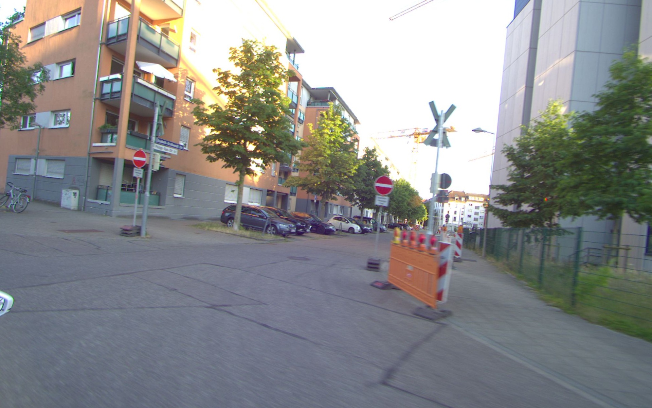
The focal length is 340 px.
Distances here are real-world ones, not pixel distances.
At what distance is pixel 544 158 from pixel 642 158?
833 centimetres

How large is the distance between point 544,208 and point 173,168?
20376 mm

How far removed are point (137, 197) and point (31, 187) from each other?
9.07 m

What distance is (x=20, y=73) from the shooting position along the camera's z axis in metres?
13.3

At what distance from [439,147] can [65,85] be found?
21684 millimetres

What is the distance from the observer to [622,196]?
10122 mm

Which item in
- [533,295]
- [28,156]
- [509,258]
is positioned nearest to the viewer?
[533,295]

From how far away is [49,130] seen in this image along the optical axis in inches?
793

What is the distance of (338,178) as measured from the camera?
26.4 m

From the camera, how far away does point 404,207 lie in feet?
208

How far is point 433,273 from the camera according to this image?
6145 millimetres

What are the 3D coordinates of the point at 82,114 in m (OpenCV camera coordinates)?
(-13.40, -5.17, 18.29)

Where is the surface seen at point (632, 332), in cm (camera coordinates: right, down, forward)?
(521, 195, 572)

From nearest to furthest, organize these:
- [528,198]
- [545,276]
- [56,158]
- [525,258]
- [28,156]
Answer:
[545,276]
[525,258]
[528,198]
[56,158]
[28,156]

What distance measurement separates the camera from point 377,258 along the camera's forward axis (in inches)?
568

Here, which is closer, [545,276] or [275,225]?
[545,276]

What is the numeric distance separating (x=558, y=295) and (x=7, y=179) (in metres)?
31.5

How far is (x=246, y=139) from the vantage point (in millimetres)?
16097

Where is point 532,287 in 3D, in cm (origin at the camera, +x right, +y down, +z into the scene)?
(583, 204, 951)

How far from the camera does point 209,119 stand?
604 inches

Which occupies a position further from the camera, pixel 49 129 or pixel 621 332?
pixel 49 129

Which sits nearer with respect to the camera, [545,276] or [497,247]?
[545,276]

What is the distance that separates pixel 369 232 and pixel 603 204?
85.5 feet
